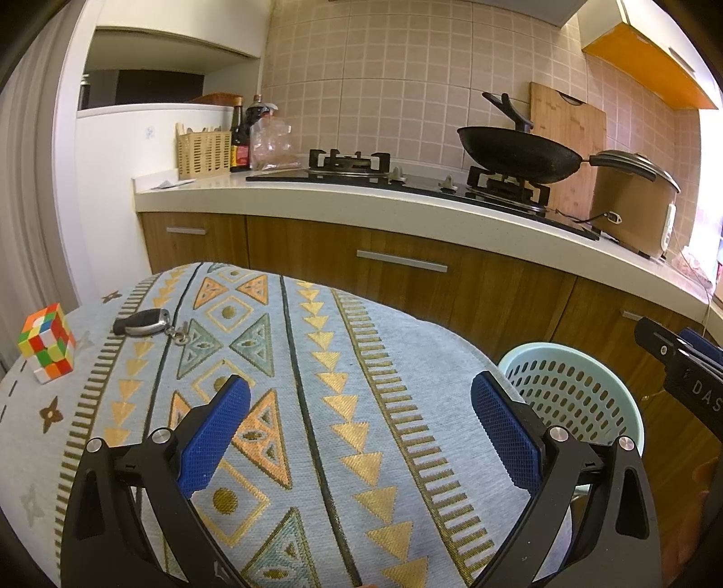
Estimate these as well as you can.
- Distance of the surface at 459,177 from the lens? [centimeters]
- Roughly 83.0 centimeters
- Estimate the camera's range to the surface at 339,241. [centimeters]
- Roughly 44.3 centimeters
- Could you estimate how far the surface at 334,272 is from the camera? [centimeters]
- Roughly 47.7 centimeters
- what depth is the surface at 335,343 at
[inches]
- Roughly 10.4 inches
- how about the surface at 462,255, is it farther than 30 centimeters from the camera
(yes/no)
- Yes
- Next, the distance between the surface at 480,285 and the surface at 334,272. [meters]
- Roughly 0.246 meters
